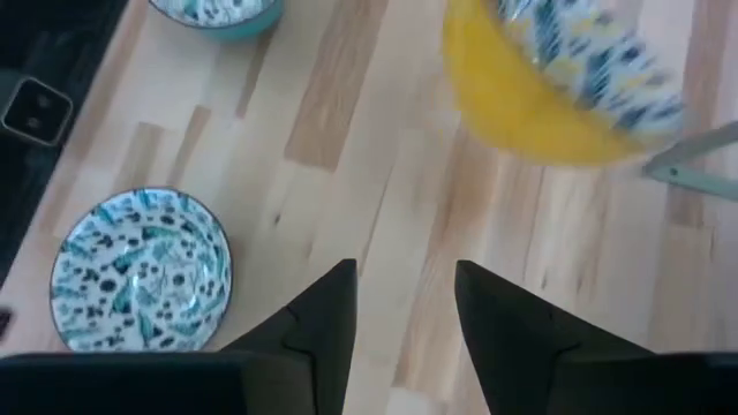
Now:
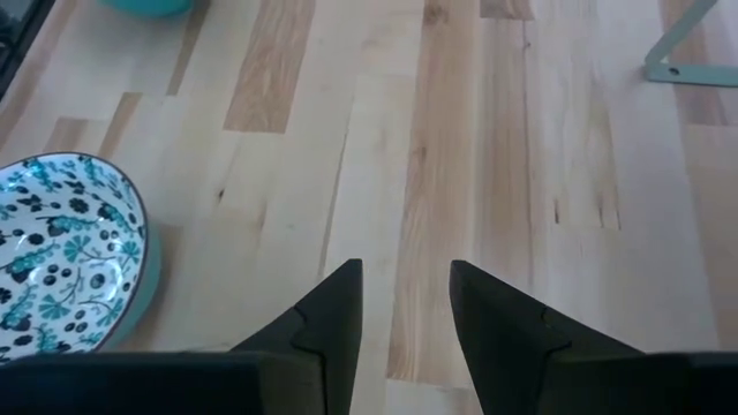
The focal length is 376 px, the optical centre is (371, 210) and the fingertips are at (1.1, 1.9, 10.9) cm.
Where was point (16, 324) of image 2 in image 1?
[122, 308]
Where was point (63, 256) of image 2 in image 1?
[152, 256]
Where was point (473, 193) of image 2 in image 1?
[483, 250]
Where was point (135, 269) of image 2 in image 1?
[210, 276]
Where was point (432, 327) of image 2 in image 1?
[432, 354]
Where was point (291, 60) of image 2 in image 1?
[346, 100]
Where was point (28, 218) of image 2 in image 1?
[130, 227]
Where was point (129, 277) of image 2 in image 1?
[205, 281]
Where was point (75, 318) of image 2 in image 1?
[163, 308]
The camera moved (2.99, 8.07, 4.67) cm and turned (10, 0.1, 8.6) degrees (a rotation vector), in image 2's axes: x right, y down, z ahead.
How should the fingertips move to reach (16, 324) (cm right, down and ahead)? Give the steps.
In image 1: (122, 308)
Lens distortion: small
Without the rotation = (122, 308) rotated by (-10, -0.1, -8.6) degrees = (127, 422)
Shift in x = 127 - 16 = 111 px
Pixels from centre = 127 - 371 = -244 px
Depth = (focal length · move right - pixels from centre · move ahead) / shift = (376 · 2.99 - (-244) · 4.67) / 111 = (1124.24 - (-1139.48)) / 111 = 2263.72 / 111 = 20.4 cm
Right of the camera = (x - centre x) · depth / focal length = (16 - 371) · 20.4 / 376 = -19.3 cm
Down from the camera = (y - centre y) · depth / focal length = (324 - 210) · 20.4 / 376 = 6.2 cm
From the fingertips = (right, down, depth) - fingertips = (-19.3, 6.2, 20.4) - (1.1, 1.9, 10.9) = (-20.4, 4.3, 9.5) cm
Between the fingers? no
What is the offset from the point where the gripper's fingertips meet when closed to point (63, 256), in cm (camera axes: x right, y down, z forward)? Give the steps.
In image 1: (152, 256)
Lens distortion: small
Without the rotation = (152, 256) rotated by (-10, -0.1, -8.6) degrees = (156, 359)
Shift in y = 359 - 256 = 103 px
Pixels from centre = 359 - 210 = 149 px
Depth = (focal length · move down - pixels from centre · move ahead) / shift = (376 · 8.07 - 149 · 4.67) / 103 = (3034.32 - 695.83) / 103 = 2338.49 / 103 = 22.7 cm
Right of the camera ≈ -18.8 cm
Down from the camera ≈ 2.8 cm
From the fingertips = (right, down, depth) - fingertips = (-18.8, 2.8, 22.7) - (1.1, 1.9, 10.9) = (-19.9, 0.9, 11.8) cm
Between the fingers? no
